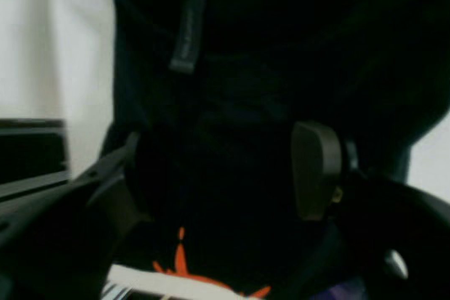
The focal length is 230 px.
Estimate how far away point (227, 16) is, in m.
0.13
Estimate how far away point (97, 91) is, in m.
0.16
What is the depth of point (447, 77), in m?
0.10
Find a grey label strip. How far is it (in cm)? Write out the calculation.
Position in the image: (187, 35)
Edge pixels: (178, 31), (201, 37)
Size in the image = √((201 − 178)² + (37 − 31)²) = 24 px
Physical size ≈ 1.3 cm
Distance = focal length × physical size ÷ size in the image = 230 × 1.3 ÷ 24 = 12.5 cm
